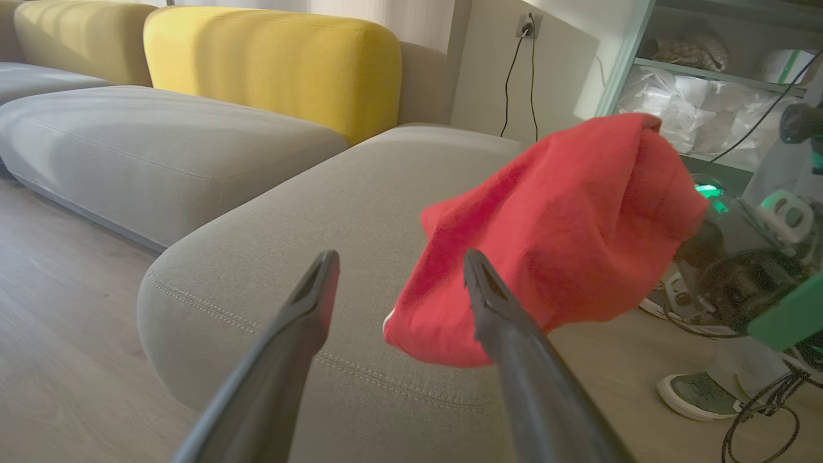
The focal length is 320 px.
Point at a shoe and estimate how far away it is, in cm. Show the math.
Pixel: (697, 394)
Endpoints: (663, 400), (730, 394)
Size in pixels = sqrt((730 - 663)^2 + (400 - 394)^2) = 67 px
True size ≈ 14.9 cm
Distance from the camera = focal length * true size / size in pixels = 320 * 14.9 / 67 = 71.2 cm
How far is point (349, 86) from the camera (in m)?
1.04
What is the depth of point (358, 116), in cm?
108.5
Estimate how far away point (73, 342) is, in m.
0.65
